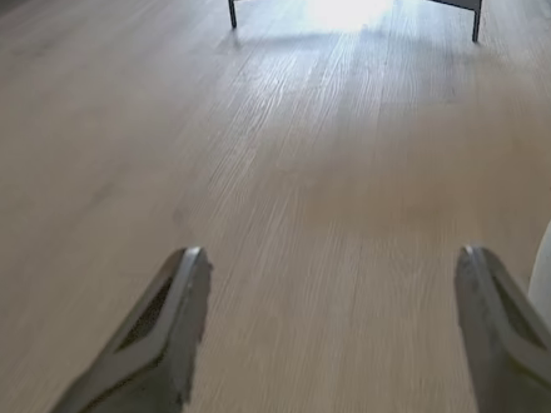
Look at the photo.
How far is the surface at (x=65, y=347) located from the surface at (x=128, y=222) in cm? A rough figure will do.
=> 24
If I'm looking through this camera, how far away is the surface at (x=40, y=378) in cm? A rough figure will do.
=> 75
Of the surface at (x=48, y=79) and the surface at (x=65, y=347), which is a longer way from the camera?
=> surface at (x=48, y=79)
The surface at (x=70, y=193) is less than 300 cm from camera, true? Write 1 for yes and 0 for no.
=> 1
is the surface at (x=526, y=125) closer than 50 cm to the camera
Write 1 for yes and 0 for no.
=> 0
